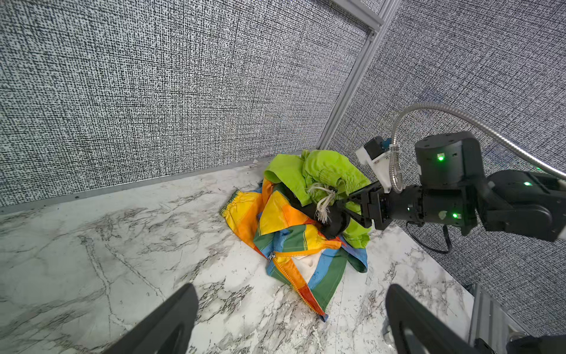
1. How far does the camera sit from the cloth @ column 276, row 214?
Maybe 0.435 metres.
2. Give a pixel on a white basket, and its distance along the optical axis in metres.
No white basket in view, so I can't say.
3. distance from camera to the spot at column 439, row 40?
It's roughly 0.579 metres from the lens.
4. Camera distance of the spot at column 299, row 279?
Approximately 0.405 metres.
